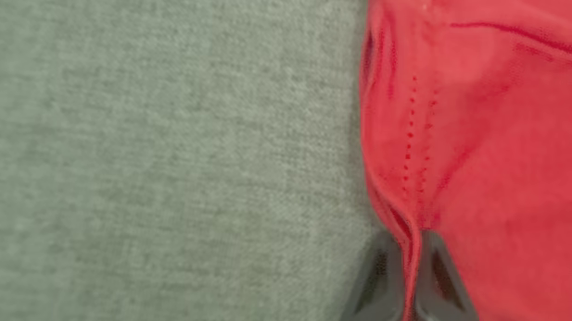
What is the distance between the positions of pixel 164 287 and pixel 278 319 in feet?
0.073

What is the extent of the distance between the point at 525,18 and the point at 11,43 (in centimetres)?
12.4

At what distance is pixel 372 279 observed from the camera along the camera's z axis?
0.084m

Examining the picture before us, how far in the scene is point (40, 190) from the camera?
97 millimetres

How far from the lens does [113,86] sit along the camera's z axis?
10.8 cm

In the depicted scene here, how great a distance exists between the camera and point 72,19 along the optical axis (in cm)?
11.5

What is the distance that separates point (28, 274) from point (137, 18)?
0.060 meters

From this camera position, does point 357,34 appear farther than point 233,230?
Yes

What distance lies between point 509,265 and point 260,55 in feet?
0.250

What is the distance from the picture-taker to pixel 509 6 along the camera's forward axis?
0.122m

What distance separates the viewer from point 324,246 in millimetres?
94

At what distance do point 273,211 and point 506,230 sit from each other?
0.053m

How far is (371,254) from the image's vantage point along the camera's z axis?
8.9 centimetres

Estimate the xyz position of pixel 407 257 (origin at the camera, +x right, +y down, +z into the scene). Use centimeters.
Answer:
(2.5, 2.0, 8.8)

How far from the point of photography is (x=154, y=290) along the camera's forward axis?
9.0cm

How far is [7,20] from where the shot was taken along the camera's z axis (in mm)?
114

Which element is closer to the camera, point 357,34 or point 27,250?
point 27,250

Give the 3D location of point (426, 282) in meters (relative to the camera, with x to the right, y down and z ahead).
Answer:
(0.027, 0.023, 0.081)

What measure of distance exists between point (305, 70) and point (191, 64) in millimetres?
25

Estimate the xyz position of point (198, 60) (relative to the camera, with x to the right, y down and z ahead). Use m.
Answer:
(-0.019, -0.022, 0.112)
